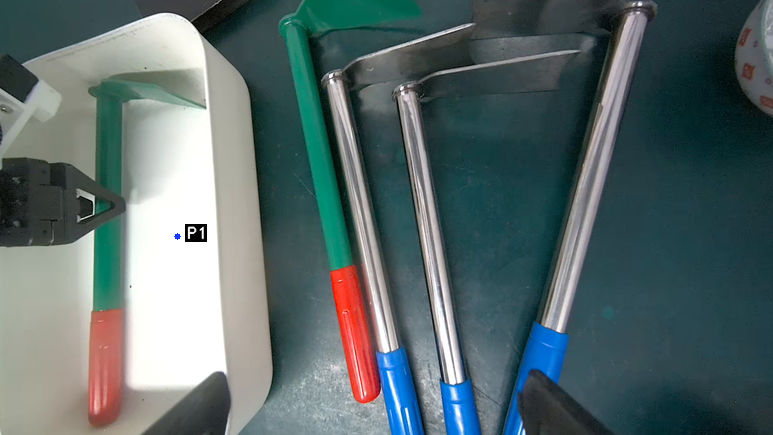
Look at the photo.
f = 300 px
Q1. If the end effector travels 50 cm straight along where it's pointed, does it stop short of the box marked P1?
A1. No.

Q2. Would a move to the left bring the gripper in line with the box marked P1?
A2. Yes.

